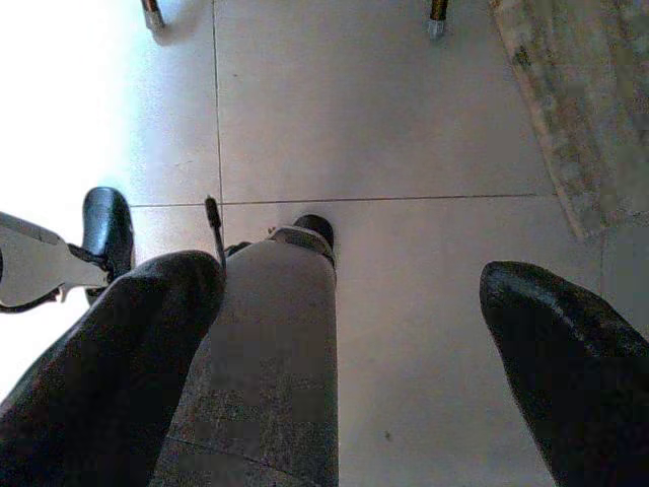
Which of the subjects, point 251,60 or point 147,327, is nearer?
point 147,327

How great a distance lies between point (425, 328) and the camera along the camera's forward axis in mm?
599

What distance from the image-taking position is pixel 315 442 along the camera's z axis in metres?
0.101

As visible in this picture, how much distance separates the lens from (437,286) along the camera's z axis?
0.594 metres

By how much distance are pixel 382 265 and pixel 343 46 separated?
12.18 inches

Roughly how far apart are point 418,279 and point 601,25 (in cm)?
42.6

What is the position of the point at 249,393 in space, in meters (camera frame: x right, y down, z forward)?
(-0.018, 0.037, 0.098)

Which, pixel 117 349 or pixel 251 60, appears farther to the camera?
pixel 251 60

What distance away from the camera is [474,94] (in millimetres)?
574

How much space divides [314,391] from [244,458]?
0.103ft

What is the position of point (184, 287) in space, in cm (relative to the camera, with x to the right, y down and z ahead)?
(-2.8, 1.0, 8.3)

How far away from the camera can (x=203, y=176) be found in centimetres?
58.6

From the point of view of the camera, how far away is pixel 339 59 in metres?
0.565

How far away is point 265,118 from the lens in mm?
576

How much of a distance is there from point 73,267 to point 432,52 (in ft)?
1.804

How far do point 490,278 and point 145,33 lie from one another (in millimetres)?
631

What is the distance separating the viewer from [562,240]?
1.943 ft

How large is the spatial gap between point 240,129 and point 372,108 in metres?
0.187

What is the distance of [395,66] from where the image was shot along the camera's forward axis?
56.5cm

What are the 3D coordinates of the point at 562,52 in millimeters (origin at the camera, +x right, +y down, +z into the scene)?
(328, -257, 565)
